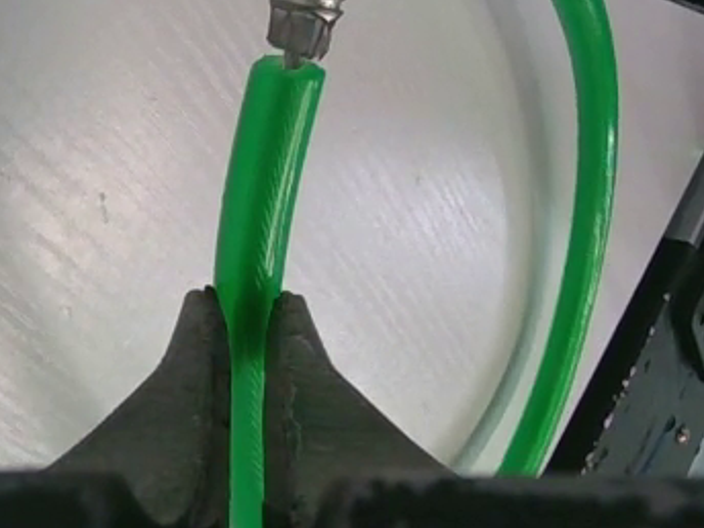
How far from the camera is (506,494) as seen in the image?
0.035 metres

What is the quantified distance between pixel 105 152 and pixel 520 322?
0.630 feet

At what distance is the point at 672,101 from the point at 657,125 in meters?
0.016

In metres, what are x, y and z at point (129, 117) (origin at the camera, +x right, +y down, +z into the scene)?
(-0.045, -0.030, 0.173)

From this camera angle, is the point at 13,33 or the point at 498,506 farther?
the point at 13,33

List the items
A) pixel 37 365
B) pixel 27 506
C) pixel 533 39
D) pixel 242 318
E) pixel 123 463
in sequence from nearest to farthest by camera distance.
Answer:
pixel 27 506, pixel 123 463, pixel 242 318, pixel 37 365, pixel 533 39

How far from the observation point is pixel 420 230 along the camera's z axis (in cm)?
26.2

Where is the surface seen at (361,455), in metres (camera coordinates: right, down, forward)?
(0.001, 0.017, 0.083)

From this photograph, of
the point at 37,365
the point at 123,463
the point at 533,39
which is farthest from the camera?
the point at 533,39

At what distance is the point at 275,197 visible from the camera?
0.133 m

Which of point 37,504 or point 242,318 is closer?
point 37,504

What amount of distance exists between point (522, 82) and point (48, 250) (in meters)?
0.175

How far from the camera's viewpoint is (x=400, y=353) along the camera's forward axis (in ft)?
0.880

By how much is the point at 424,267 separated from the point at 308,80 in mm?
145

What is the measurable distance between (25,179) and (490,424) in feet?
0.688

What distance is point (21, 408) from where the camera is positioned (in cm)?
17.1

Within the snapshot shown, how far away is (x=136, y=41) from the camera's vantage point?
0.170m

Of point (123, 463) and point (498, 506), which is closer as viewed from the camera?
point (498, 506)

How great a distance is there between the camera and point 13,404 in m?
0.169

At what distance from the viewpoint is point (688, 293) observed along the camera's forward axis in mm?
430

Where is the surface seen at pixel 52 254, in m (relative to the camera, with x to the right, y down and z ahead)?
(-0.059, -0.002, 0.168)

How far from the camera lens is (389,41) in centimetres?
23.1

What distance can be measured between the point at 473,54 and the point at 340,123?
2.40 inches
